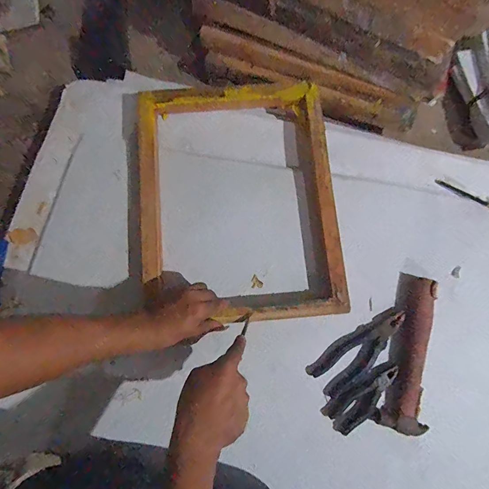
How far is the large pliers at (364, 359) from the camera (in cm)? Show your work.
Opposite edges: (314, 377), (401, 309)
True size across the line of sight ≈ 19.8 cm
Size in the image = √((401 - 314)² + (377 - 309)²) = 110 px
Focal length ≈ 320 px
Depth = focal length × true size / size in the image = 320 × 19.8 / 110 = 57.6 cm
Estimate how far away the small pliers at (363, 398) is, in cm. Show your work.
Opposite edges: (333, 422), (398, 369)
True size across the line of sight ≈ 14.5 cm
Size in the image = √((398 - 333)² + (422 - 369)²) = 84 px
Depth = focal length × true size / size in the image = 320 × 14.5 / 84 = 55.2 cm
